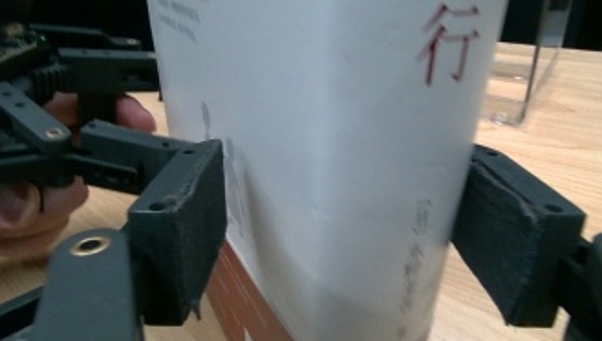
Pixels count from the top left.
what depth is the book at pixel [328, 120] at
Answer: Its depth is about 6.4cm.
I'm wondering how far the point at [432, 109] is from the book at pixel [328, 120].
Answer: Around 1.7cm, point to point.
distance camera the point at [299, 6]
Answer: About 6.1cm.
